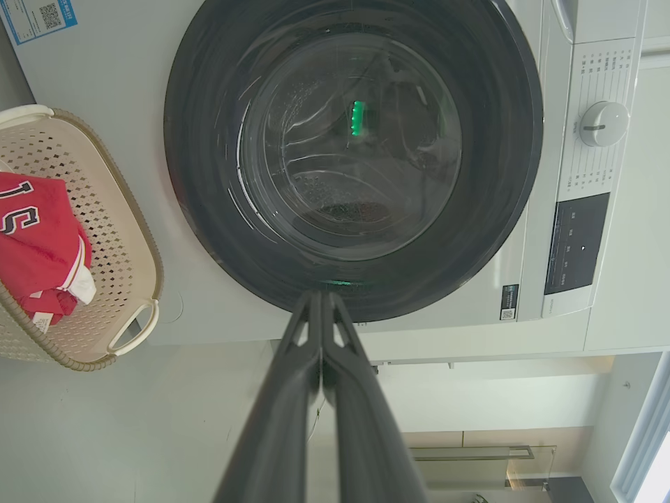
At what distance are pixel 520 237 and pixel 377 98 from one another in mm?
288

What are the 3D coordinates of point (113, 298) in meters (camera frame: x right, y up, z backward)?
(-0.298, -0.064, -0.445)

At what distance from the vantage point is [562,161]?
0.47m

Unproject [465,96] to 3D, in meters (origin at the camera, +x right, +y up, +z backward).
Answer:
(0.165, 0.195, -0.436)

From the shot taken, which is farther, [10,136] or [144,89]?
[144,89]

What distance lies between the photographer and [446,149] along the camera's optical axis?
467mm

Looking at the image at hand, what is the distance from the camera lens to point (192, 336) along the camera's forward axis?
56.8 cm

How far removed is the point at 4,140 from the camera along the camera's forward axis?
34.4cm

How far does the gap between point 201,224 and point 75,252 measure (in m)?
0.15

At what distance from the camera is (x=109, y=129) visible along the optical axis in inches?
17.42

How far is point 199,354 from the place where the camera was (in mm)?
842

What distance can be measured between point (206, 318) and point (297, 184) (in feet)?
0.88

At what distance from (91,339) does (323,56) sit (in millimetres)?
441

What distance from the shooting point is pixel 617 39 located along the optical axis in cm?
42.7

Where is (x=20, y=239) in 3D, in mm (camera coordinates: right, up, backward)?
(-309, 12, -318)

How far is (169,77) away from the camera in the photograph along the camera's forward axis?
41.7 centimetres

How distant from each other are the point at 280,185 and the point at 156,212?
183 millimetres

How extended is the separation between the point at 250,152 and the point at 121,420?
1.657ft

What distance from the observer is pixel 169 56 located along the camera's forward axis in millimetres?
416

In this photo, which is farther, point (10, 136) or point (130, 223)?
point (130, 223)
